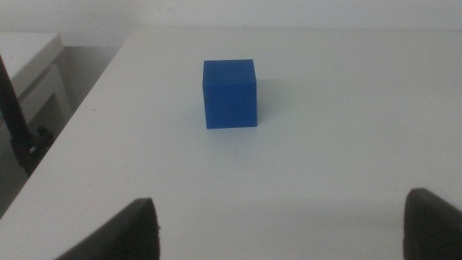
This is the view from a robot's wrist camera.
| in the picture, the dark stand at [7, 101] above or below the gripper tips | above |
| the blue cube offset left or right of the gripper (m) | 0.042 left |
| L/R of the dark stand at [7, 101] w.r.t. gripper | left |
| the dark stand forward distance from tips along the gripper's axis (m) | 0.313 |
